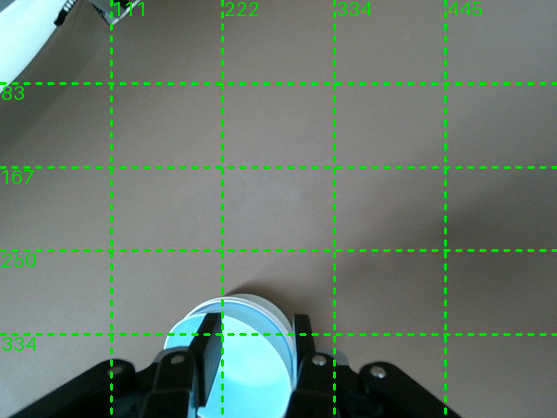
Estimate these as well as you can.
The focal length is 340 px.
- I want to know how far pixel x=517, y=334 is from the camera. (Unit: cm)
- 29.9 cm
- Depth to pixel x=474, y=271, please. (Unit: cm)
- 30.1 cm
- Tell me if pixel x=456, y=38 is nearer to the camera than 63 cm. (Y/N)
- Y
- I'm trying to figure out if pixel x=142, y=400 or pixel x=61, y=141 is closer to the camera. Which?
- Pixel x=142, y=400
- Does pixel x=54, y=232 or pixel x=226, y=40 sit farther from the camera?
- Pixel x=54, y=232
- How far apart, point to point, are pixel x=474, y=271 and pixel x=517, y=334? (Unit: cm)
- 6.8 cm
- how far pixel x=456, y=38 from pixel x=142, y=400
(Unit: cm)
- 34.0 cm
